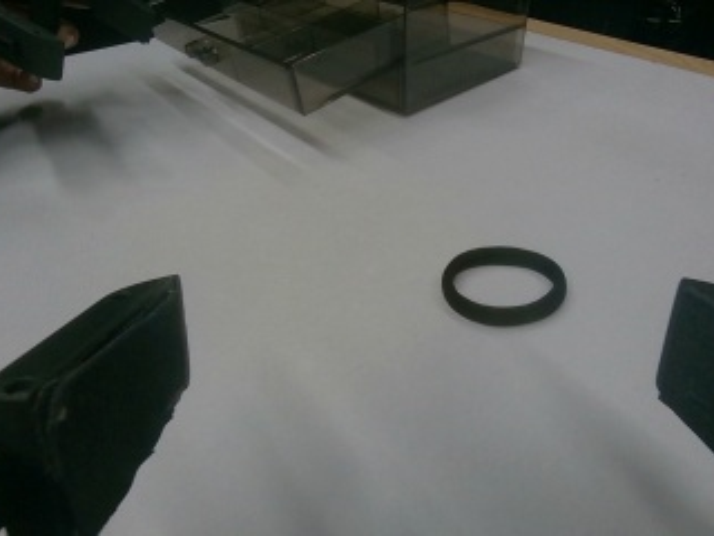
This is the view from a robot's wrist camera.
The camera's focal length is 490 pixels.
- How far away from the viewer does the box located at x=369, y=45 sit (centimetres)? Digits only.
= 29.5
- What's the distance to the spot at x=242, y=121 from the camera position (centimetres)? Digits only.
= 35.0
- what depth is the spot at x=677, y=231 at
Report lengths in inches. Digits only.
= 8.9
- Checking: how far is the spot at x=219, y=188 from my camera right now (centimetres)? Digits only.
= 28.5
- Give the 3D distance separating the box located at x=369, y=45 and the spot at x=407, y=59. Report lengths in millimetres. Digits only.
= 30
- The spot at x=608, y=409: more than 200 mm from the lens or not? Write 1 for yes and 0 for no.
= 0
